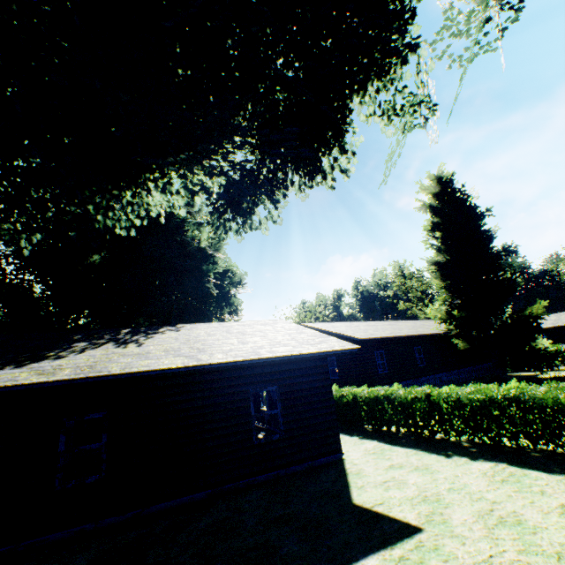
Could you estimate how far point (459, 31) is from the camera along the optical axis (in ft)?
33.6

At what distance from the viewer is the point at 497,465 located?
7.65 meters

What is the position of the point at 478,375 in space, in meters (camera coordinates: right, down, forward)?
(19.62, 9.30, 28.22)

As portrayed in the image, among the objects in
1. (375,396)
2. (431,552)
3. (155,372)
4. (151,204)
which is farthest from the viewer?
(375,396)

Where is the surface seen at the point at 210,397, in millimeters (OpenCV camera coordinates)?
(-2229, 3568, 8750)

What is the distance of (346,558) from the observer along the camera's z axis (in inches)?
190

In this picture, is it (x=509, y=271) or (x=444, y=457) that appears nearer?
(x=444, y=457)

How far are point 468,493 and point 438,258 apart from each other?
2448cm

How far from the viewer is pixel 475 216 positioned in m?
24.6

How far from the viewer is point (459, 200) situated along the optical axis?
84.7 ft

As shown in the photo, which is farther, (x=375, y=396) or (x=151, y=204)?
(x=375, y=396)

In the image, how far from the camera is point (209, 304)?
28.6m

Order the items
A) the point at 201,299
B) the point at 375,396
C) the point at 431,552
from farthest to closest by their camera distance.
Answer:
the point at 201,299
the point at 375,396
the point at 431,552

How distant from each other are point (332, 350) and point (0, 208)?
1232 cm

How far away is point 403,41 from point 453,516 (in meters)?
13.8

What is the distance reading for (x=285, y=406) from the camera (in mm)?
9531

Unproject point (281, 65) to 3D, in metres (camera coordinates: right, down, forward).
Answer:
(-0.03, -4.38, 5.71)

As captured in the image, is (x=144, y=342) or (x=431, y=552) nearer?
(x=431, y=552)

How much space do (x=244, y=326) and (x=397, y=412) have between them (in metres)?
7.71

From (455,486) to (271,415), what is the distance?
33.5 ft

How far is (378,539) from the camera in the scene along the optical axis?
520 centimetres

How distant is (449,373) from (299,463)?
2220cm

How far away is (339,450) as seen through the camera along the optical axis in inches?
384
